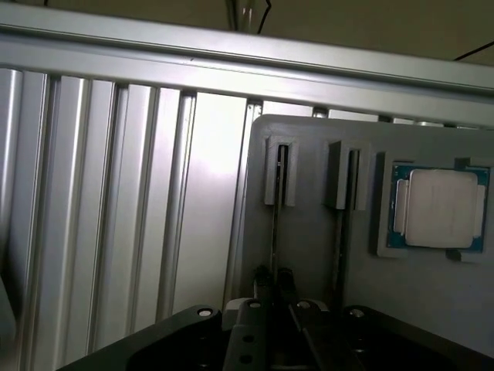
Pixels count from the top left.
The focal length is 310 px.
Find the depth of the square silver processor @ (440, 204). (Unit: cm)
~17 cm
Determine the physical width of the square silver processor @ (440, 204). (Unit: cm)
~5 cm
